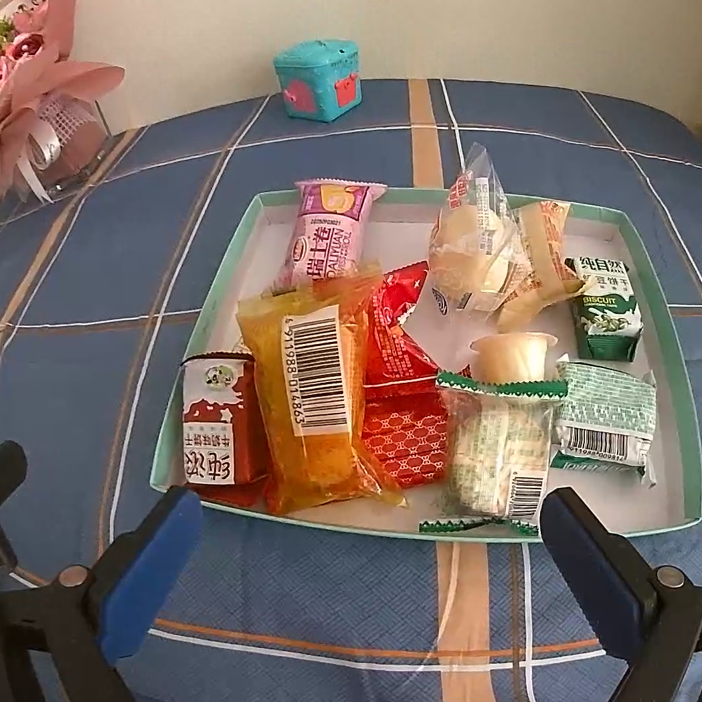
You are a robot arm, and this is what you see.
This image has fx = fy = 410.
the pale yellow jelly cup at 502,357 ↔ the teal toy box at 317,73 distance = 0.36 meters
